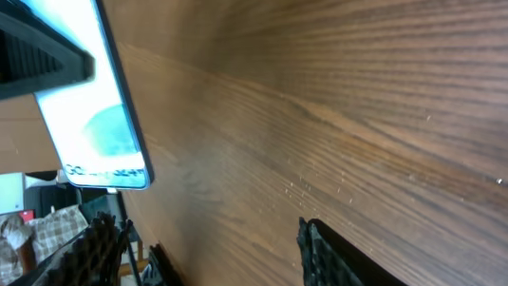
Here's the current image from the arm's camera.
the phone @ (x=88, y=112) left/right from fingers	80 mm left
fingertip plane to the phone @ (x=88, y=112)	101 mm
